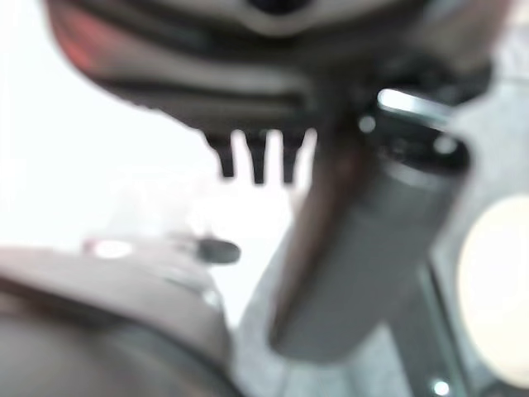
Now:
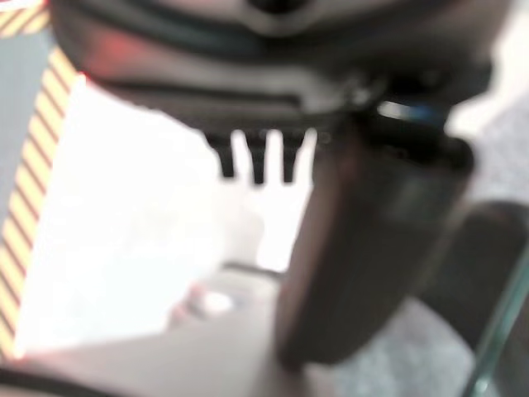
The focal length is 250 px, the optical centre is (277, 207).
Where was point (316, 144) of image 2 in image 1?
on the gripper
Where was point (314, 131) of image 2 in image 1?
on the gripper
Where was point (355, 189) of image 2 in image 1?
on the gripper
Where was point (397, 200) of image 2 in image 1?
on the gripper
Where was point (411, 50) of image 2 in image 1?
on the gripper
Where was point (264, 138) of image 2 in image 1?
on the gripper
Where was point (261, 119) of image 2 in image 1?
on the gripper
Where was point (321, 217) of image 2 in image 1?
on the gripper
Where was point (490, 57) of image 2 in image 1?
on the gripper
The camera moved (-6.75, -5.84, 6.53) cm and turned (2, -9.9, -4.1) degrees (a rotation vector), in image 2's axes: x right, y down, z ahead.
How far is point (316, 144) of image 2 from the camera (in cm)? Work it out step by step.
Same point in image 1: it moves with the camera, so can't triangulate
Depth ~ 7.5 cm
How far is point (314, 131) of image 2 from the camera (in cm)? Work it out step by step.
Same point in image 1: it moves with the camera, so can't triangulate
Depth ~ 7.0 cm
